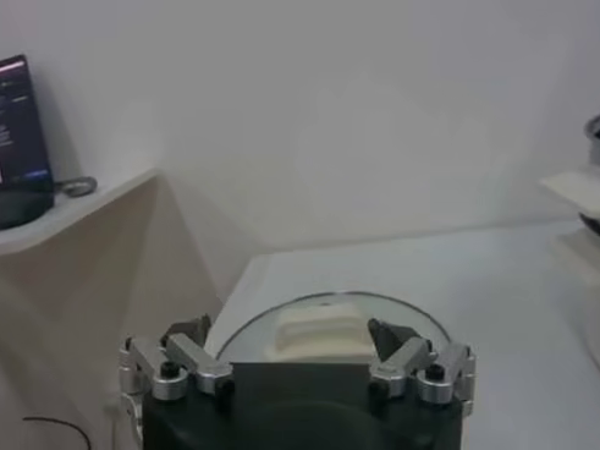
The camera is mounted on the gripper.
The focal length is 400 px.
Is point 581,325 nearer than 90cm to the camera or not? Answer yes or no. yes
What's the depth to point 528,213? 67.9cm
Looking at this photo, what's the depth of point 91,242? 84.9cm
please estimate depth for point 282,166 72.0cm
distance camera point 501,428 35.2cm
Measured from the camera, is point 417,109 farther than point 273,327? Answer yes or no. yes
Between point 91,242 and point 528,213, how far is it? 85.0cm
